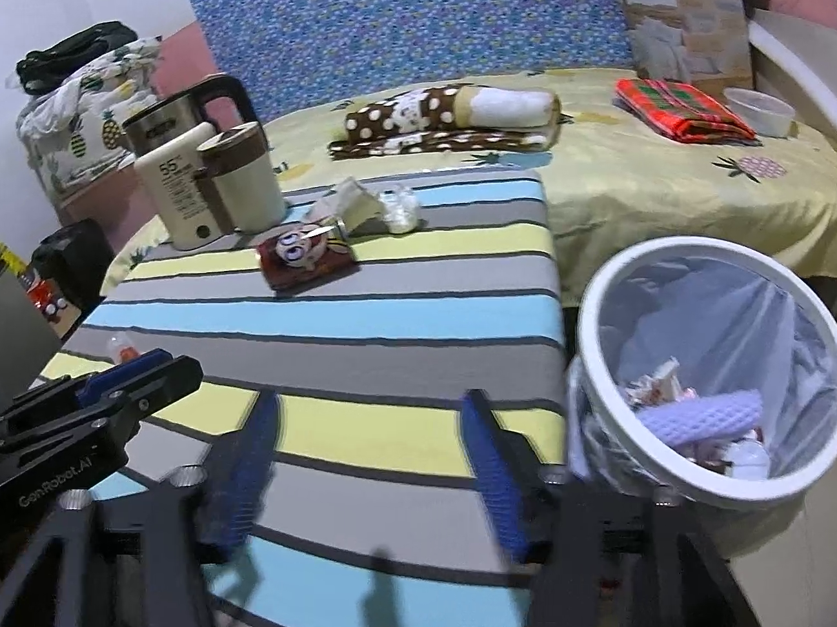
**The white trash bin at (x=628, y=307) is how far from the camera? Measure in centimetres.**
28.7 centimetres

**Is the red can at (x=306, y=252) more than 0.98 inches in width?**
yes

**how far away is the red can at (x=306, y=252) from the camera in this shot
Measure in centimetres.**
35.4 centimetres

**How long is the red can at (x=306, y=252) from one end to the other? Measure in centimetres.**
8.3 centimetres

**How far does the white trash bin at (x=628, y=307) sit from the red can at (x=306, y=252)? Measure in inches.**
11.5 inches

